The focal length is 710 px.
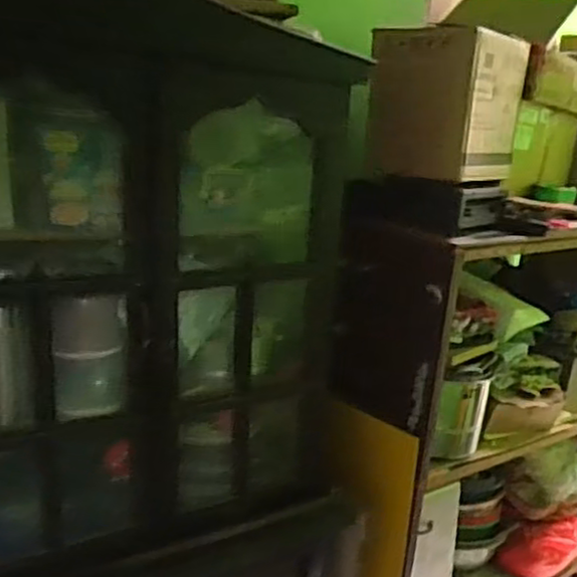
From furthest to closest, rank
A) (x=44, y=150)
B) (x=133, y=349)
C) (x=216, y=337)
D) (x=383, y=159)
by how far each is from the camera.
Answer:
(x=383, y=159), (x=216, y=337), (x=133, y=349), (x=44, y=150)

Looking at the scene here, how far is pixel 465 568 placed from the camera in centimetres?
230.4

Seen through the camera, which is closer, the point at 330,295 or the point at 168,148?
the point at 168,148

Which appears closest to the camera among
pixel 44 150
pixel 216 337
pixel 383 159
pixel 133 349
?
pixel 44 150

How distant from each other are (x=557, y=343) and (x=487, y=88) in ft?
3.03

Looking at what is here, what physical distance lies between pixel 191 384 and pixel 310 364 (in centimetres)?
36.4

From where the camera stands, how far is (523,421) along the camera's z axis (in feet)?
6.81

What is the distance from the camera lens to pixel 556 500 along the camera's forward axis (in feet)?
8.14

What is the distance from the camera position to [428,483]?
1855 millimetres

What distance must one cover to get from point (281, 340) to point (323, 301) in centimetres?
15.8

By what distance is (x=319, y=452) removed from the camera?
1843mm

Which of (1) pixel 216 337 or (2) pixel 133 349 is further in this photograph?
(1) pixel 216 337

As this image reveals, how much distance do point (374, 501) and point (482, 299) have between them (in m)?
0.62

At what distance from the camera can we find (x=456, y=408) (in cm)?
183.0

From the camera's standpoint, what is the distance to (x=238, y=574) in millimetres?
1739

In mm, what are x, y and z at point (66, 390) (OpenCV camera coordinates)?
(-430, 201, 1393)

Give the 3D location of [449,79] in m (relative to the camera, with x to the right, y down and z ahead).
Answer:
(0.359, -0.454, 1.637)

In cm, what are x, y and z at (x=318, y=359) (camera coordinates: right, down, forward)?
(7.6, 18.2, 180.6)

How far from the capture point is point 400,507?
5.937 ft

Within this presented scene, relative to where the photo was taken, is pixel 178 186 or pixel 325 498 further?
pixel 325 498

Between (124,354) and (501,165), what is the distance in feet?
3.41

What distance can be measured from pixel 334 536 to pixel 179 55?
3.925 ft

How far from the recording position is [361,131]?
5.641ft
